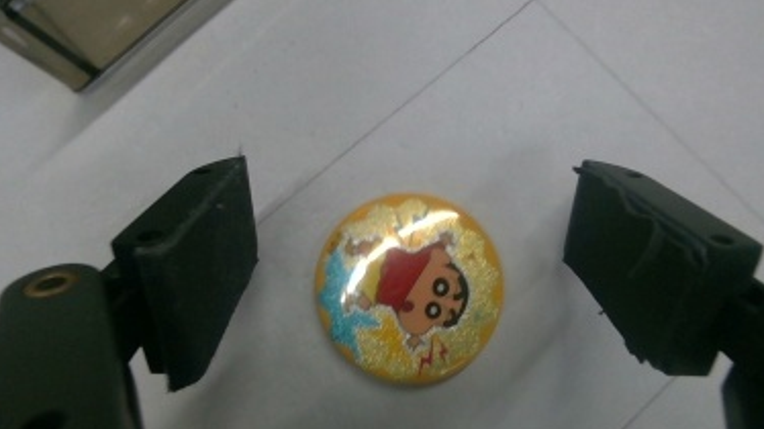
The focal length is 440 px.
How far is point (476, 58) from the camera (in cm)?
11.7
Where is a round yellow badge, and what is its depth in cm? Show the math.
Location: (411, 287)
Edge pixels: (326, 246), (493, 329)
Apparent size = √((493 - 326)² + (329 - 246)²) = 186 px
True size ≈ 4.3 cm
Distance = focal length × true size / apparent size = 440 × 4.3 / 186 = 10.2 cm
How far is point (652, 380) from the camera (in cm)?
10.4
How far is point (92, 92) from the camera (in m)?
0.117
